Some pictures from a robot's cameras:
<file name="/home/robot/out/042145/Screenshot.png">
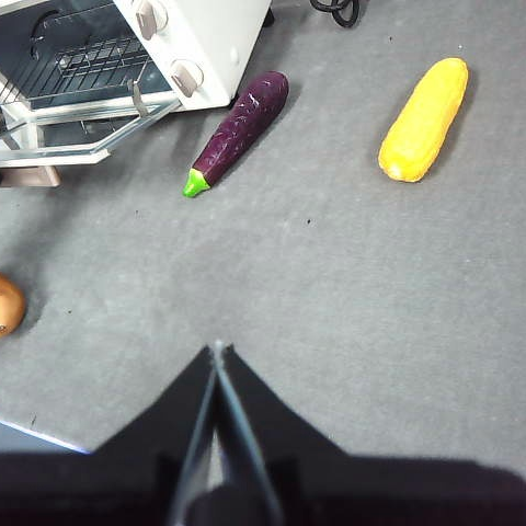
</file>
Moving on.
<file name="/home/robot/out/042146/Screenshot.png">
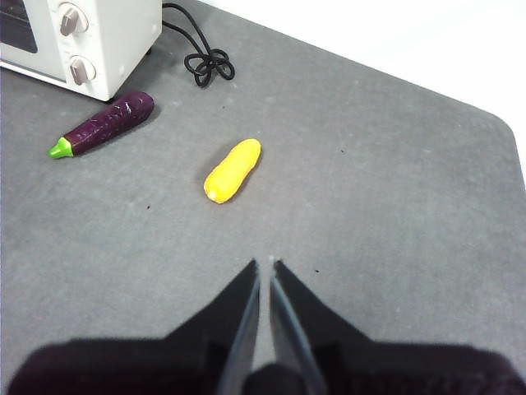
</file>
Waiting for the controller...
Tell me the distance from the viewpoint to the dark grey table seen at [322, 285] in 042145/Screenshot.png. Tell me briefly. About 424mm.
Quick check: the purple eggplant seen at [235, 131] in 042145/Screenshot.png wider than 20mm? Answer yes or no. Yes
